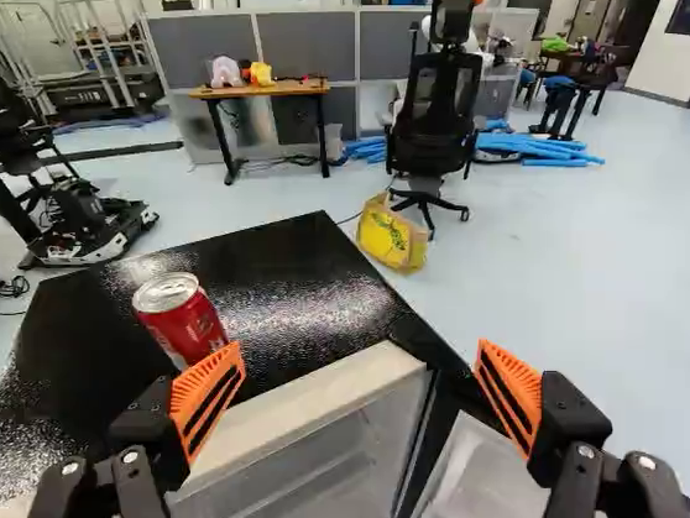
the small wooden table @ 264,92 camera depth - 7.6 feet
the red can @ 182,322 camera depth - 1.0 feet
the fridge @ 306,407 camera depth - 0.9 feet
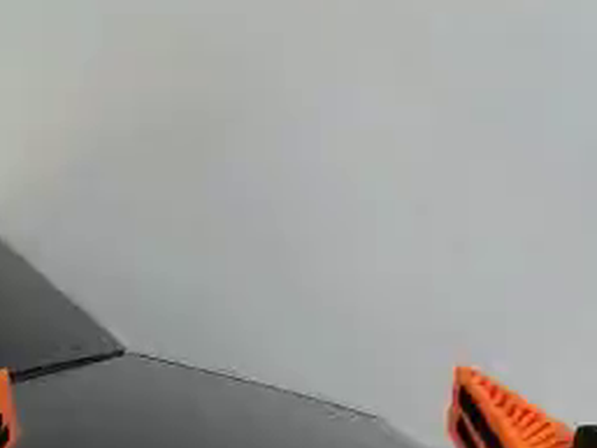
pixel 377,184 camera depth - 3.5 feet
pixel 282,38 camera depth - 3.6 feet
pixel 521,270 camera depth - 3.5 feet
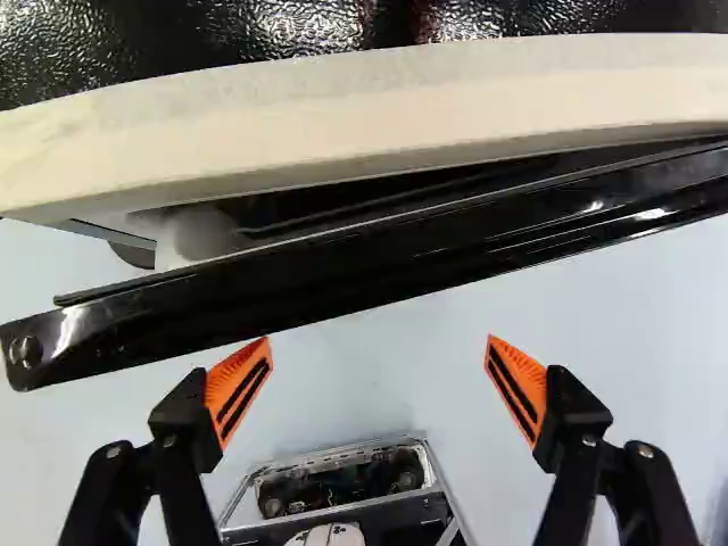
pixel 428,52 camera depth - 0.4 feet
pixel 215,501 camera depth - 2.8 feet
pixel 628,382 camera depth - 3.1 feet
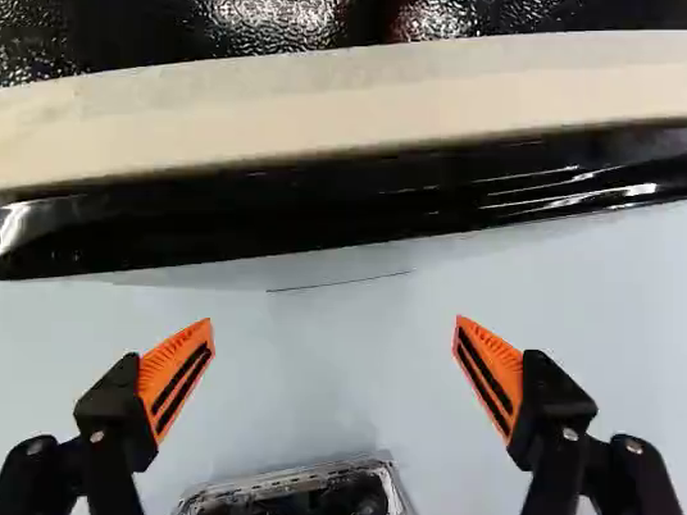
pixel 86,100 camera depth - 0.5 feet
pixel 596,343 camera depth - 3.2 feet
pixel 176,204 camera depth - 0.5 feet
